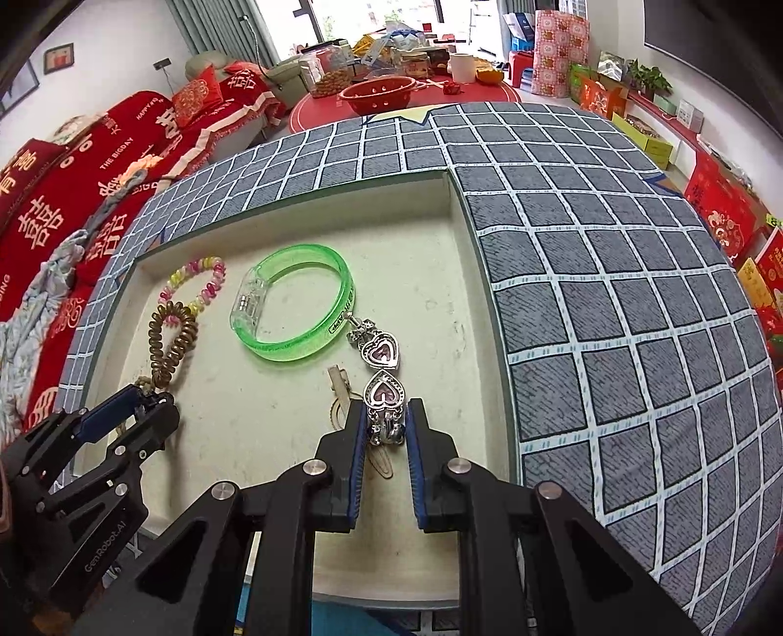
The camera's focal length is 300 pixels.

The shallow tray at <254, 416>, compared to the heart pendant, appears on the left side in the image.
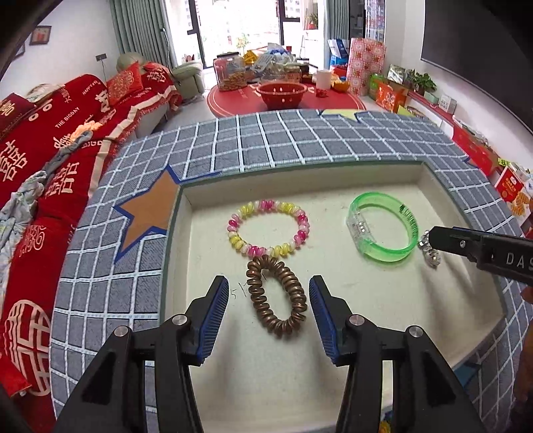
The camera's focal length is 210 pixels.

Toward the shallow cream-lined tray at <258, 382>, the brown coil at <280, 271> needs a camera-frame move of 0.02 metres left, 0.07 metres down and 0.04 metres back.
